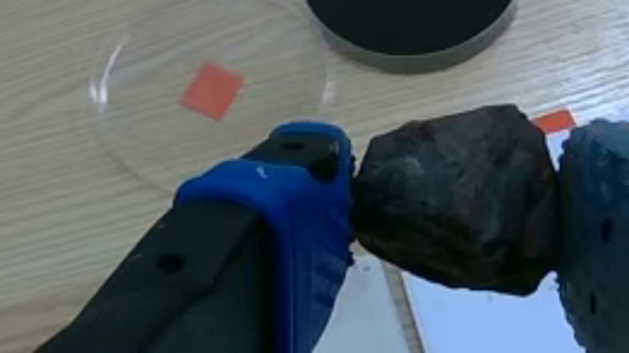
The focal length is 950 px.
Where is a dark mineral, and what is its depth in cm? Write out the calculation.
Position in the image: (454, 195)
Opposite edges: (354, 200), (558, 200)
Size in pixels = 558 - 354 = 204 px
Real size ~ 3.2 cm
Distance = focal length * real size / size in pixels = 950 * 3.2 / 204 = 14.9 cm
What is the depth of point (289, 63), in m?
0.37
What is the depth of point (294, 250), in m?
0.12
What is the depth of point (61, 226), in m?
0.35
